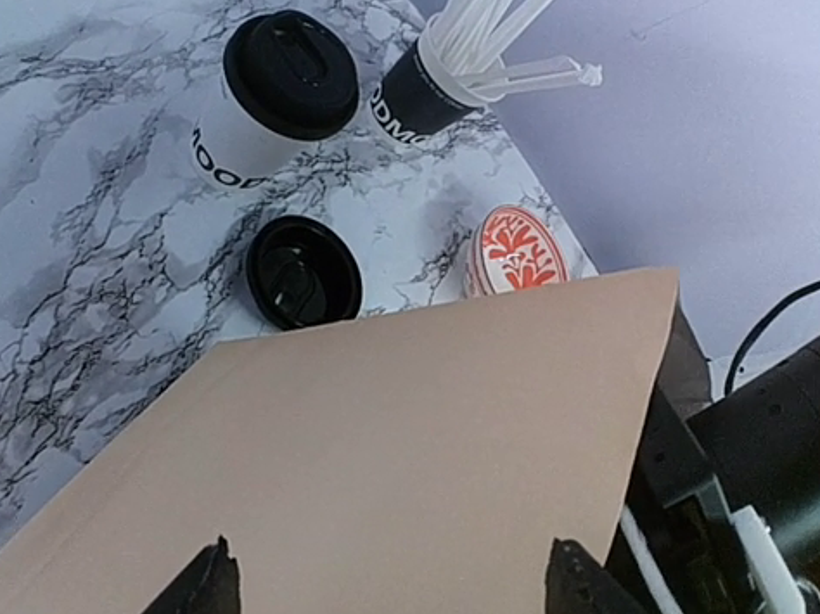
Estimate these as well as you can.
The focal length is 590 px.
(1) The black lid at column 289, row 68, relative to the gripper: left side or right side?
Solution: Left
(2) How far away does the black lid at column 289, row 68 sit from the point where this was shot?
Solution: 12.5 in
(3) From the wrist camera's point of view, how high or low is the black lid at column 289, row 68 relative to the gripper's aim?
Solution: Up: 2.4 in
